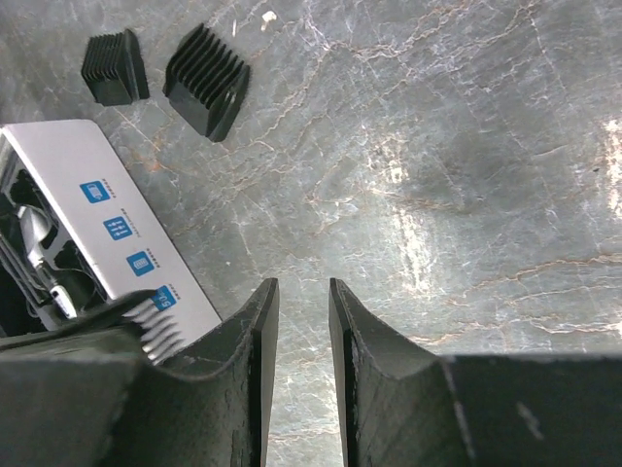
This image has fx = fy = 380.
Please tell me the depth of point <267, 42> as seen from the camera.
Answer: Approximately 19.8cm.
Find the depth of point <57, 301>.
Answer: Approximately 31.0cm.
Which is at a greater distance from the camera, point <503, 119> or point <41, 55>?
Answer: Point <41, 55>.
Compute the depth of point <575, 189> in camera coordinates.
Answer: Approximately 15.3cm.
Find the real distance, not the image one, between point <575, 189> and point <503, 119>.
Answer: Approximately 4.0cm.
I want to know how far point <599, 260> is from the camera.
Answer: Approximately 15.7cm.
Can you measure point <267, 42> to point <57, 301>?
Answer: Approximately 26.7cm.
